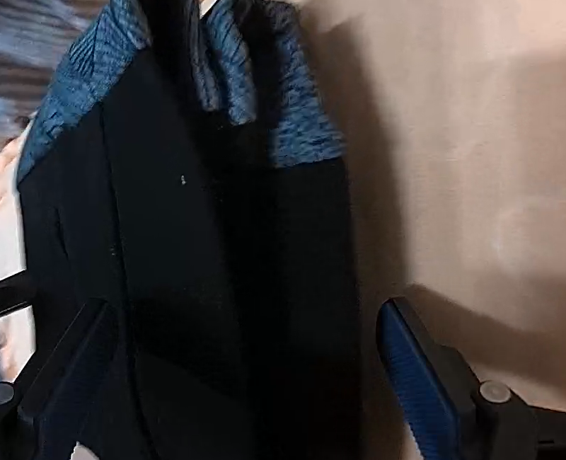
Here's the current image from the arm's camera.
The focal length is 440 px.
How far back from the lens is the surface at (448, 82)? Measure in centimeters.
approximately 10.8 cm
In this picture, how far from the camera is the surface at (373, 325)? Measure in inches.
approximately 5.2 in
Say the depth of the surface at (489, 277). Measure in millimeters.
approximately 103 mm
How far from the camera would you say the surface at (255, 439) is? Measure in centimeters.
approximately 11.3 cm
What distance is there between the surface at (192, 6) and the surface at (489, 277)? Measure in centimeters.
approximately 11.0 cm
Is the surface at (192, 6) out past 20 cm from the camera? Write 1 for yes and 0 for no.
0
